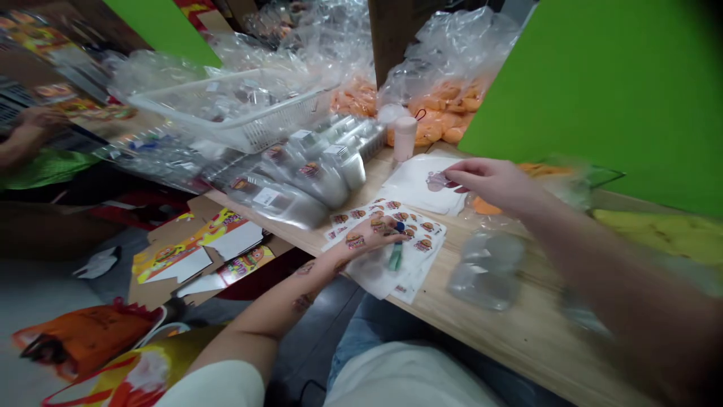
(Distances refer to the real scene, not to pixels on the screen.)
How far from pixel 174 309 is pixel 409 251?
5.395 feet

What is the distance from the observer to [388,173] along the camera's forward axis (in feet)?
1.804

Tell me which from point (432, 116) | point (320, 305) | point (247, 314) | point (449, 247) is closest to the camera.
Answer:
point (247, 314)

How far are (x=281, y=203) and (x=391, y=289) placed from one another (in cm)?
30.9

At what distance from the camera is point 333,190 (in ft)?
1.393

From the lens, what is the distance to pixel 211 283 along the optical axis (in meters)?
0.509

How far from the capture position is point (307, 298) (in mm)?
264

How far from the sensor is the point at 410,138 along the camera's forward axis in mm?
492

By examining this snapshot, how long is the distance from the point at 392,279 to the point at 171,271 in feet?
2.154

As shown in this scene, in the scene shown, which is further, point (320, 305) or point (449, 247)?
point (320, 305)

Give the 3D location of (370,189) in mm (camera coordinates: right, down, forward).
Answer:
(15, -48, 522)

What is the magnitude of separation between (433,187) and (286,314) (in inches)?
12.51

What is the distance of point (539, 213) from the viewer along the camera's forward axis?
0.172m

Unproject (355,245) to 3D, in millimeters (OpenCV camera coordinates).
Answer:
(-17, 98, 301)

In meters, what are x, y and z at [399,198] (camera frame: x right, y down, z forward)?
(0.090, -0.012, 0.479)

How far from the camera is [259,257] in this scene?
21.26 inches

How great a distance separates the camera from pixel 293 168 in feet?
1.297

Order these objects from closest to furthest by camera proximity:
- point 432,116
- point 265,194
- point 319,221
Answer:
point 265,194, point 319,221, point 432,116

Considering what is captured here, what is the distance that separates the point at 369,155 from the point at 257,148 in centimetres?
31.6

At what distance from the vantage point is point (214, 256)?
21.07 inches

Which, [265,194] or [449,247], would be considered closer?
[265,194]

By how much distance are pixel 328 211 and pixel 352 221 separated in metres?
0.071

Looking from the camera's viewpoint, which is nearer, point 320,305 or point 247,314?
point 247,314
